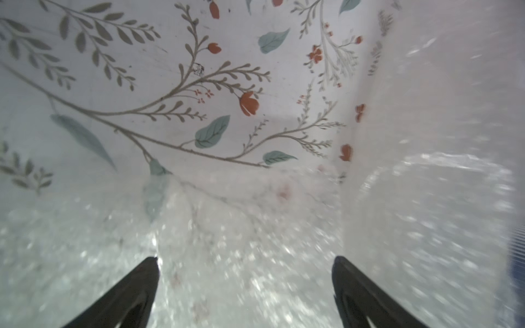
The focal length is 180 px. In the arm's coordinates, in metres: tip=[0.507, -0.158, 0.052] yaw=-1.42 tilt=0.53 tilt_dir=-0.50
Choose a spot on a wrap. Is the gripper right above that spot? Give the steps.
Wrap: pixel (227, 269)
Where the gripper would land: (230, 229)
Error right in the picture ≈ -0.002 m
Error up in the picture ≈ -0.029 m
Picture right, in the arm's axes = (cos(yaw), sin(yaw)) = (cos(-1.42), sin(-1.42)) = (0.150, -0.989)
Picture up, in the arm's axes = (-sin(yaw), cos(yaw)) = (0.989, 0.150)
Move = error right * picture right + error up * picture up = -0.002 * (0.150, -0.989) + (-0.029) * (0.989, 0.150) = (-0.029, -0.002) m
Goal = tip + move = (0.507, -0.158) + (-0.029, -0.002) = (0.478, -0.160) m
Distance to move = sqrt((-0.029)^2 + (-0.002)^2) = 0.029 m
Lined up (within 0.02 m)? 0.029 >= 0.02, so no
